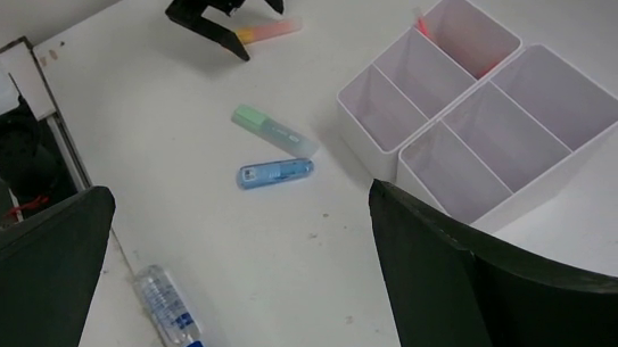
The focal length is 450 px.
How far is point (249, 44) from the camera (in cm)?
64.9
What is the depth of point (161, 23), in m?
0.71
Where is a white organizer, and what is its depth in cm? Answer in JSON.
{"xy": [421, 74], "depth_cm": 48.1}
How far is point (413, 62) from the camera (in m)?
0.48
